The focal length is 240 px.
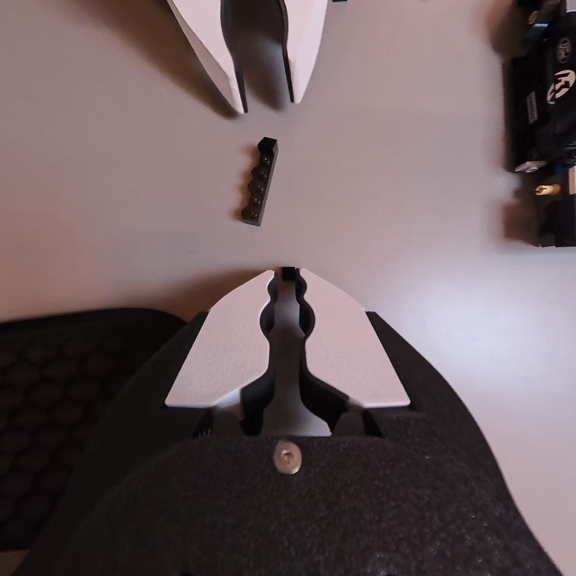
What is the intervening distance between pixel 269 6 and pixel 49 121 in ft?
0.516

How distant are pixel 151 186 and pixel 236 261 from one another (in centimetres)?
7.2

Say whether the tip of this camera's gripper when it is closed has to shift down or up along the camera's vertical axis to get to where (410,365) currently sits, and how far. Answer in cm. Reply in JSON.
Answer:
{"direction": "down", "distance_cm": 3.2}

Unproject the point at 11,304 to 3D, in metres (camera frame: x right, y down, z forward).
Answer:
(-0.177, 0.010, 0.155)

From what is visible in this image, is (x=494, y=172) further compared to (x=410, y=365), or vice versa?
(x=494, y=172)

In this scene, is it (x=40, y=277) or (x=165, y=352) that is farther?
(x=40, y=277)

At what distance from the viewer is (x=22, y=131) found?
0.512 feet

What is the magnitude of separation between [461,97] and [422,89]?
24 mm

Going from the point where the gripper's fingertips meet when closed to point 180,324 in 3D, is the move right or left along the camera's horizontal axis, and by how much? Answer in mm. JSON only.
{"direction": "left", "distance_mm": 64}

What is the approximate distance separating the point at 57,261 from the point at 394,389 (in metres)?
0.202

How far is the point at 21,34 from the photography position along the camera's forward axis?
0.514ft

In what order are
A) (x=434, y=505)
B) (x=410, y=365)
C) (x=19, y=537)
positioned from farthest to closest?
(x=19, y=537) → (x=410, y=365) → (x=434, y=505)

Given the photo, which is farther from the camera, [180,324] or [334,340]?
[180,324]

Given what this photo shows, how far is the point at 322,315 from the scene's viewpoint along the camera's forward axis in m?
0.094

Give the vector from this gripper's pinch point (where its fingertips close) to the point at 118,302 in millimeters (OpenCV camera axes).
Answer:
(-107, 17, 8)

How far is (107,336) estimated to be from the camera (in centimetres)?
13.3

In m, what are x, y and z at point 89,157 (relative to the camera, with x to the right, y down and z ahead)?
(-0.127, -0.083, 0.154)

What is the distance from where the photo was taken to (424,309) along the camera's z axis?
5.74 inches

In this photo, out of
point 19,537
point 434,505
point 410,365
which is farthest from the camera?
point 19,537

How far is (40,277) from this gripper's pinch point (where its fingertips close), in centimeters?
15.8

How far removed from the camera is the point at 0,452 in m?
0.132

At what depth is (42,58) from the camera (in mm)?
156

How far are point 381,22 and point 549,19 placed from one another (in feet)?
0.279

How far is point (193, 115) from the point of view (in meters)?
0.152

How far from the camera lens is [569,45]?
120 millimetres

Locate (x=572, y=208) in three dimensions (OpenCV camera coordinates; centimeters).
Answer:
(13.9, -3.9, 11.8)

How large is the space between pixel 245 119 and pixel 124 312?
13.9 cm
